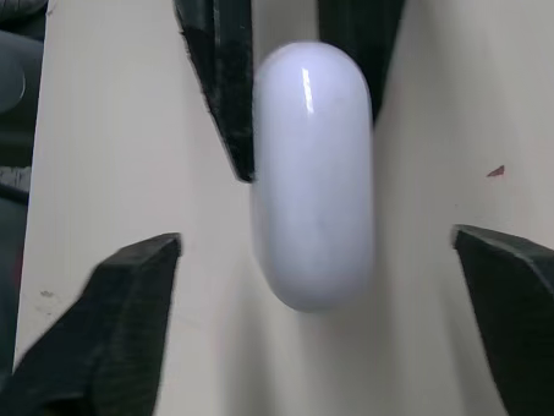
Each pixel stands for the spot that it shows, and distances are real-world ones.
* **line length point (x=483, y=71) to point (x=275, y=140):** 0.128 metres.
* **measured distance point (x=283, y=248) to point (x=242, y=372):** 0.095 metres.
* **nearest to cam (point (x=39, y=310)|point (x=283, y=248)):** Point (x=283, y=248).
* **closest to lens, point (x=483, y=71) or point (x=275, y=140):** Point (x=275, y=140).
* **point (x=45, y=49) compared to point (x=242, y=372), nearer:** Point (x=242, y=372).
